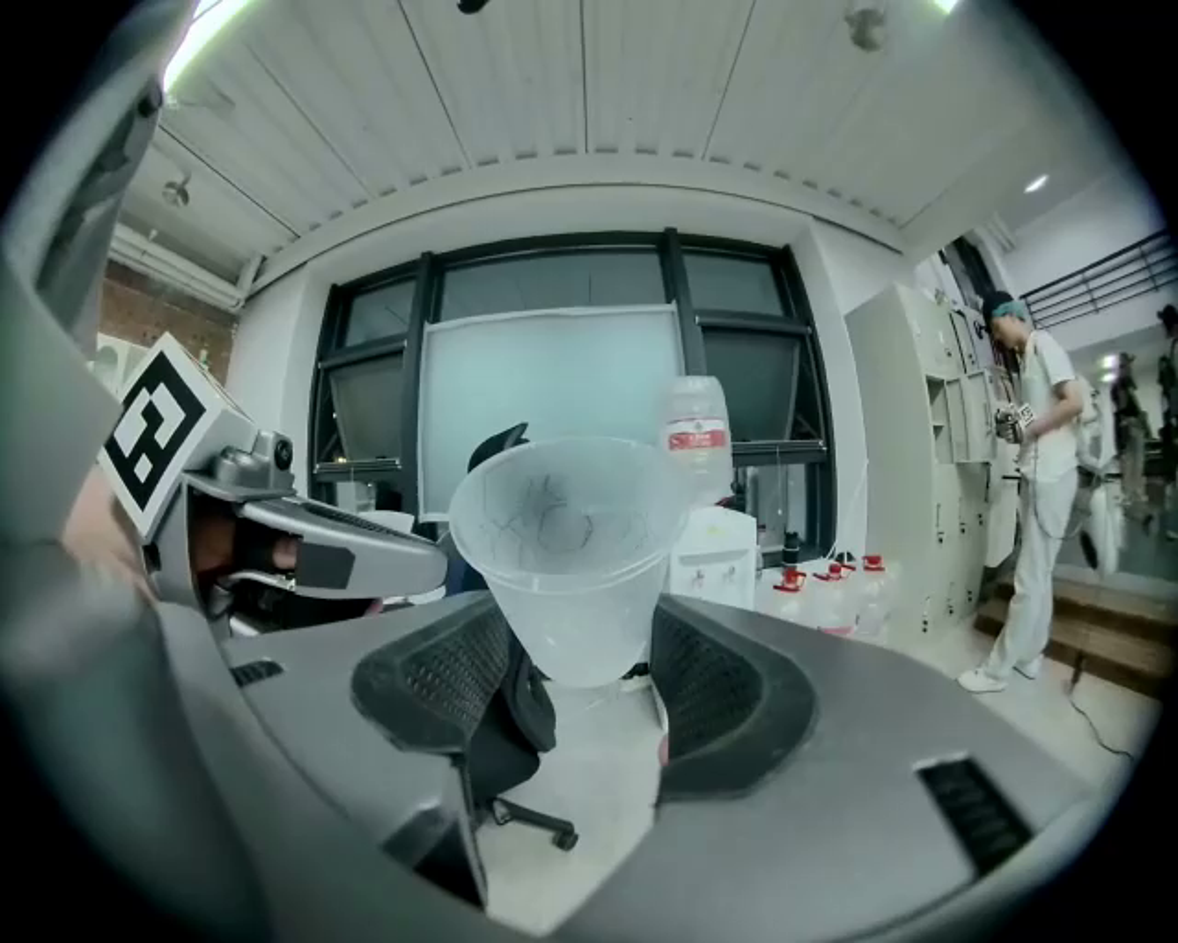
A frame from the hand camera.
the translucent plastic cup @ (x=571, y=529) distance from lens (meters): 0.102
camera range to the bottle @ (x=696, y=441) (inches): 34.4
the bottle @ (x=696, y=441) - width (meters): 0.226
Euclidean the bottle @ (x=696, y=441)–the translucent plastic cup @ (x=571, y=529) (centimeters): 85.8
